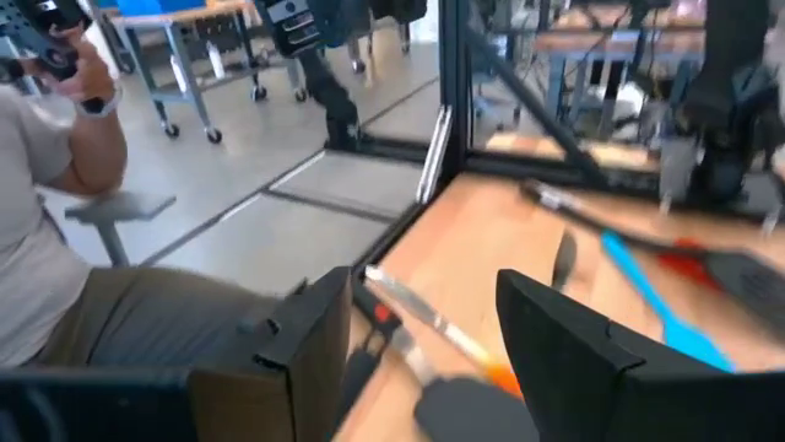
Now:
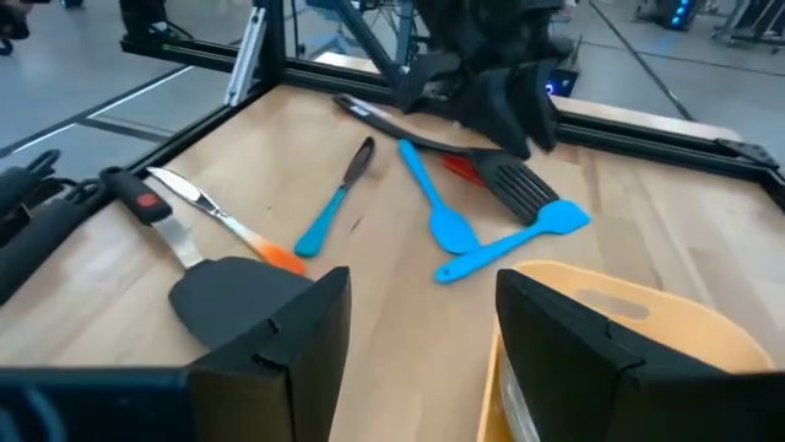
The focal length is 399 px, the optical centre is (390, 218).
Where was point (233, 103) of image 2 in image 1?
[425, 198]
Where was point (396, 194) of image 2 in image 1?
[614, 302]
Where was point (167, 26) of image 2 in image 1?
[358, 126]
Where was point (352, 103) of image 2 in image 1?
[540, 194]
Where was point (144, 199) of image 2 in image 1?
[379, 311]
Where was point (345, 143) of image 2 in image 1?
[541, 237]
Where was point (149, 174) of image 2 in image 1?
[366, 277]
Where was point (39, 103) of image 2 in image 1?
[238, 178]
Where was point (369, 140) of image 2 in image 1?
[568, 235]
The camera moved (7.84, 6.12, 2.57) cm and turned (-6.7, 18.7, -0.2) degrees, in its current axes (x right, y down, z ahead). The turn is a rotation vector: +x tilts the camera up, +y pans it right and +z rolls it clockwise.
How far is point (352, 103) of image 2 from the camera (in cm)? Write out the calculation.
Match in image 1: (540, 194)
Lens distortion: small
Without the rotation = (540, 194) rotated by (6.7, -18.7, 0.2) degrees = (404, 150)
Disparity in x = 404 - 352 = 52 px
Pixels from centre = 404 - 390 = 14 px
Depth = (focal length * move right - pixels from centre * move ahead) / disparity = (399 * 7.84 - 14 * 2.57) / 52 = (3128.16 - 35.98) / 52 = 3092.18 / 52 = 59.5 cm
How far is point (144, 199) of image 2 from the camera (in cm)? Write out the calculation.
Match in image 1: (379, 311)
Lens distortion: small
Without the rotation = (379, 311) rotated by (6.7, -18.7, 0.2) degrees = (244, 267)
Disparity in x = 244 - 144 = 100 px
Pixels from centre = 244 - 390 = -146 px
Depth = (focal length * move right - pixels from centre * move ahead) / disparity = (399 * 7.84 - (-146) * 2.57) / 100 = (3128.16 - (-375.22)) / 100 = 3503.38 / 100 = 35.0 cm
